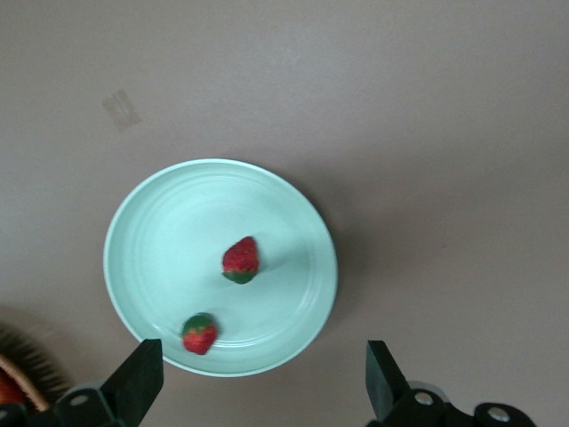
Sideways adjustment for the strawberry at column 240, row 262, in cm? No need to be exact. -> It comes to 3 centimeters to the left.
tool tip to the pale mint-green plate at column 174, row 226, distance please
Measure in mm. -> My estimate: 174 millimeters.
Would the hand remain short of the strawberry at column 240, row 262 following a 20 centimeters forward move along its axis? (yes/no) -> no
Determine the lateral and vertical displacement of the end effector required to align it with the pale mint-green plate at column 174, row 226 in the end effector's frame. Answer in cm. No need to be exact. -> Shift 9 centimeters to the left and 4 centimeters up.
